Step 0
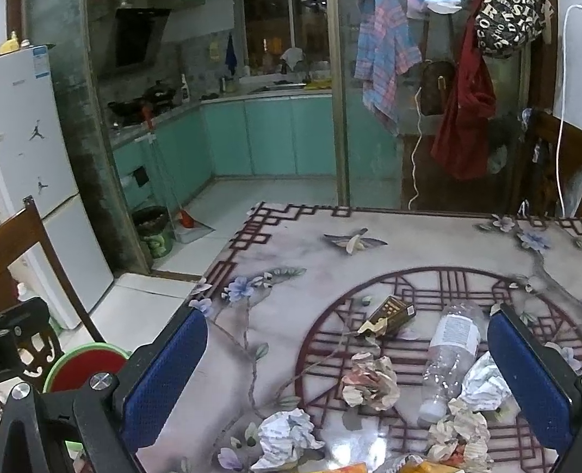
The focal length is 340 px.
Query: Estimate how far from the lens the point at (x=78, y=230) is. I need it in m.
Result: Approximately 1.6 m.
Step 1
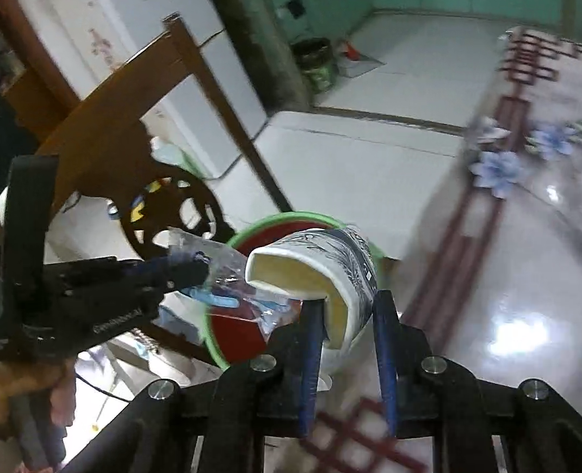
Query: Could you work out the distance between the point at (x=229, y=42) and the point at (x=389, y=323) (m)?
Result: Approximately 1.7 m.
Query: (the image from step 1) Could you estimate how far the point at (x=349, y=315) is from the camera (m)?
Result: I'd say 0.1 m.
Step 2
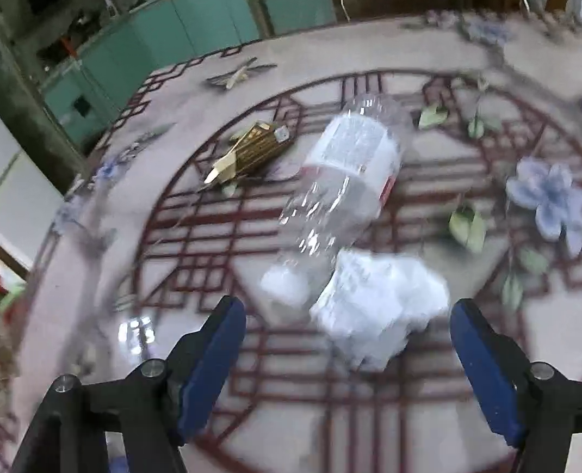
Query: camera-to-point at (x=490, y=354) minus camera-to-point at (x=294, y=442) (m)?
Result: Roughly -0.1 m.
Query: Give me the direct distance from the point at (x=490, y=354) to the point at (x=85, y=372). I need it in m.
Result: Approximately 0.3 m.
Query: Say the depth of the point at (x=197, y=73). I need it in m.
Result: Estimated at 0.5 m.
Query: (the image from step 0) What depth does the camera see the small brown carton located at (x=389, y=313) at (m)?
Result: Maybe 0.5 m.
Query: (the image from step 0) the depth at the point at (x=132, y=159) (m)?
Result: About 2.0 m from the camera.
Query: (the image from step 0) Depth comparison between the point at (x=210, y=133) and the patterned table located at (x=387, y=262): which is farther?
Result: The point at (x=210, y=133), it's more distant.
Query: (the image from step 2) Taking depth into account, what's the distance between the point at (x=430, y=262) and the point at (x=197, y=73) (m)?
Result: Around 0.5 m, point to point.
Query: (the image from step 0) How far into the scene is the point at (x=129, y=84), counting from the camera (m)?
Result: Depth: 2.4 m.
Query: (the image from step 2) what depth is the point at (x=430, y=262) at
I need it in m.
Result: Maybe 0.2 m.
